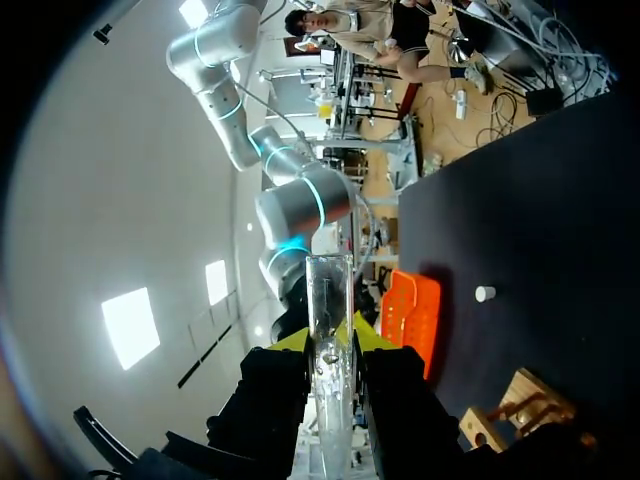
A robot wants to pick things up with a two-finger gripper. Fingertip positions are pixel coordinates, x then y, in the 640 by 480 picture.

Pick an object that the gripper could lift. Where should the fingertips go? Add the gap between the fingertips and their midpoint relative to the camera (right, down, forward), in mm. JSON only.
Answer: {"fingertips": [[488, 278], [490, 307]], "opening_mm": 43, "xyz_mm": [230, 61, 241]}

